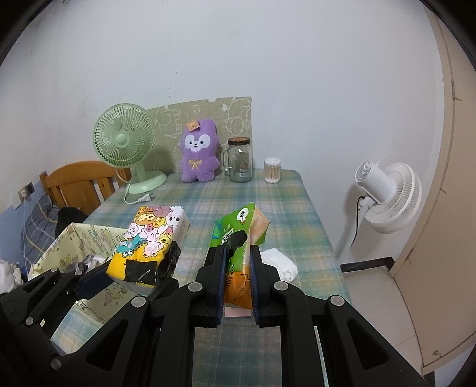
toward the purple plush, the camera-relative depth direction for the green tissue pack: farther
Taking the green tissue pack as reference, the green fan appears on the left side in the photo.
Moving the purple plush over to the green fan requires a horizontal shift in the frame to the left.
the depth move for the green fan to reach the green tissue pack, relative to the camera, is closer
